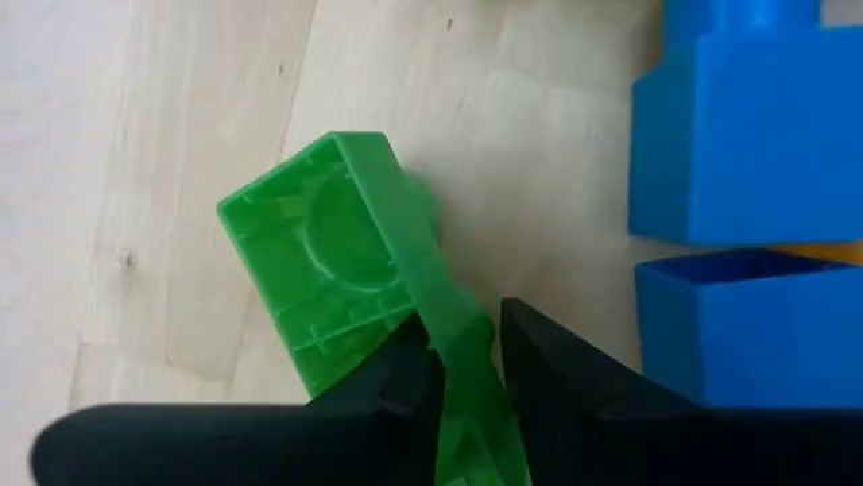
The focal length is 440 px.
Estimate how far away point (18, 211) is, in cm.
11.0
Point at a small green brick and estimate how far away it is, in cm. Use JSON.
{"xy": [324, 263], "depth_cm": 9.1}
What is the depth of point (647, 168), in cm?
8.8
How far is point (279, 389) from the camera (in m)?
0.112
